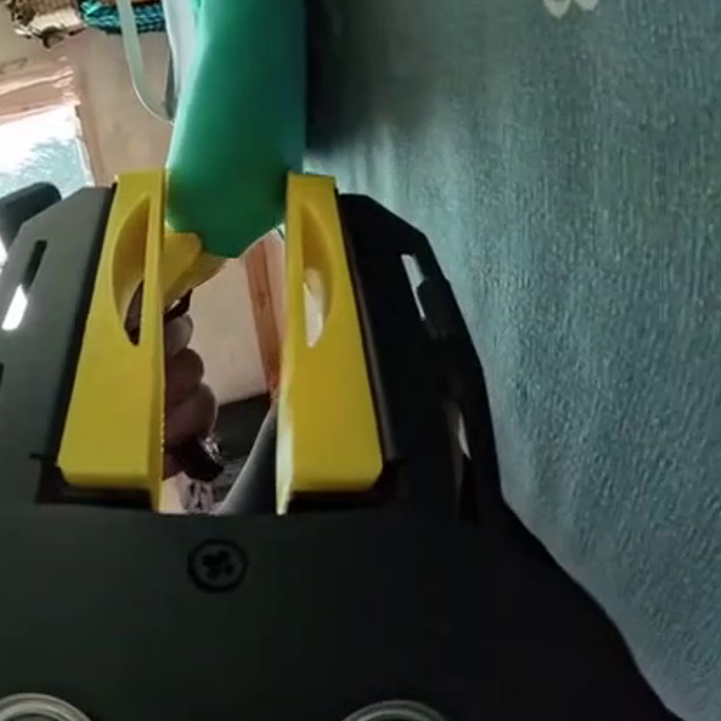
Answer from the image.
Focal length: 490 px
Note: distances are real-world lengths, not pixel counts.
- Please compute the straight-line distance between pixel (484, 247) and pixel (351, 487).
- about 101 mm
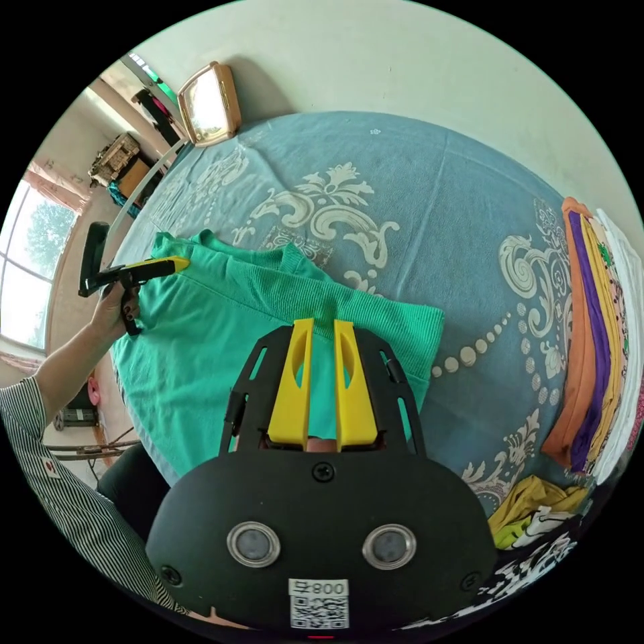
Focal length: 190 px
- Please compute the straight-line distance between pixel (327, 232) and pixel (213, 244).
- about 225 mm
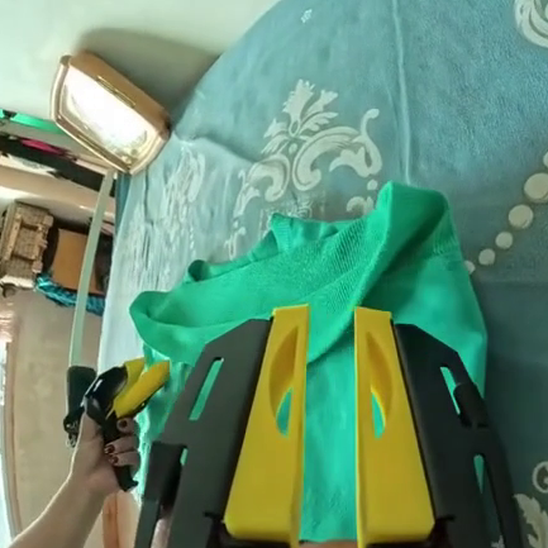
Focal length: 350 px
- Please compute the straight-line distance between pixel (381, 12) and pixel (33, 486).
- about 4120 mm
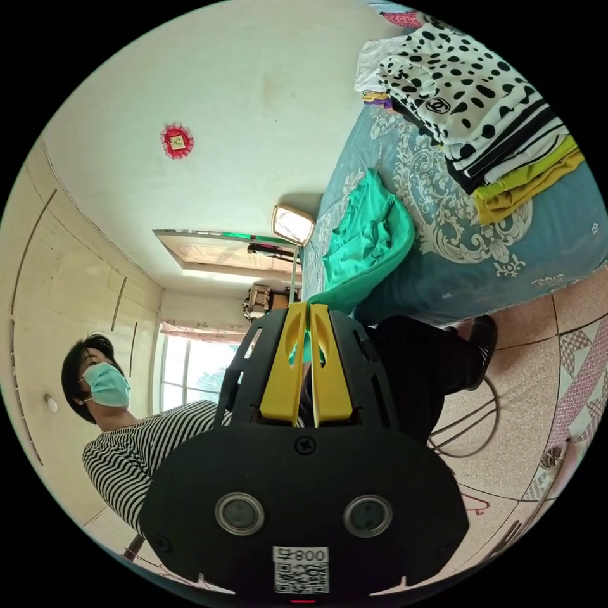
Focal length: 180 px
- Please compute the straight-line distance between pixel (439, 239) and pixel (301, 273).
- about 2515 mm
